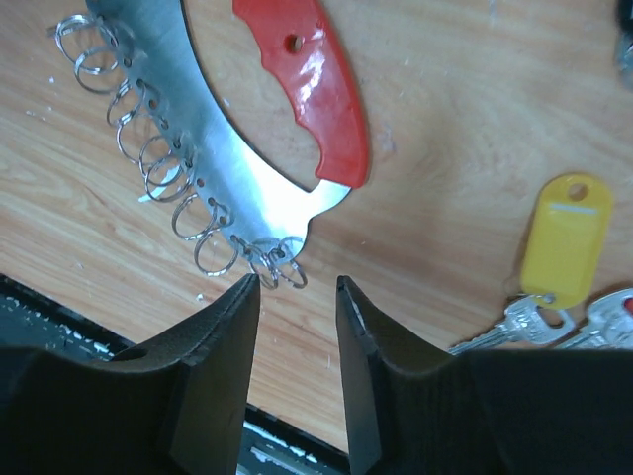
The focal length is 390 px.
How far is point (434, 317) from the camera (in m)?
0.171
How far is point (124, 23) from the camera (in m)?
0.163
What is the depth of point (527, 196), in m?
0.142
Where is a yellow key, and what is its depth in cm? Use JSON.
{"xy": [575, 205], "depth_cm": 13.3}
